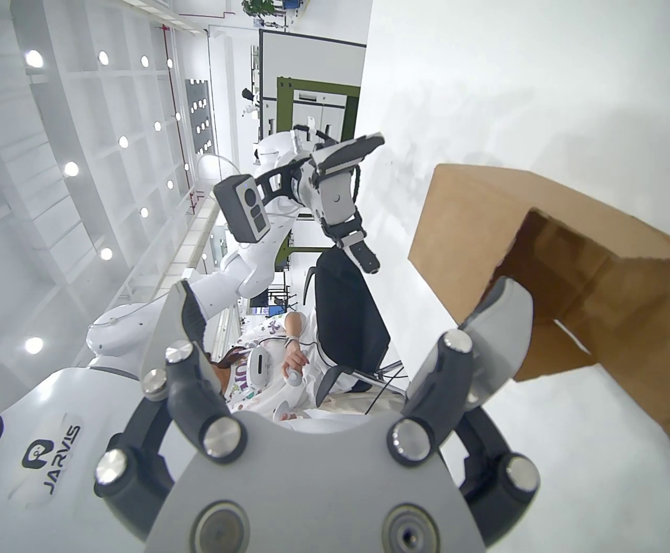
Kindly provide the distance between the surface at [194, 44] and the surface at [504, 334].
7342 millimeters.
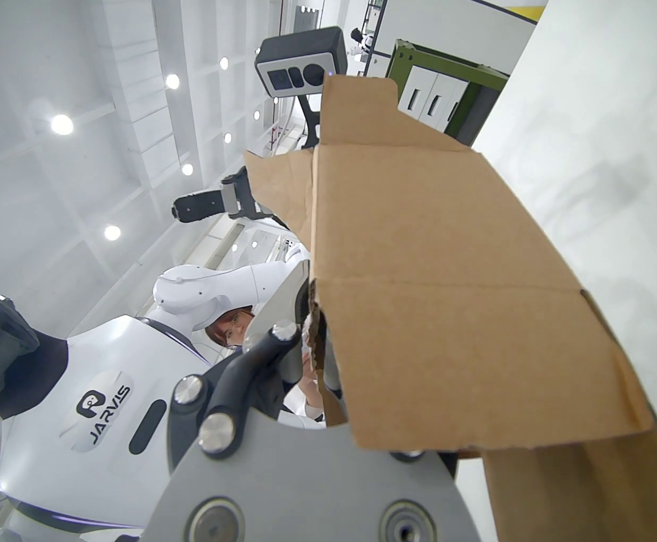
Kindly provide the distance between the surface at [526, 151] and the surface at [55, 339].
753 millimeters.
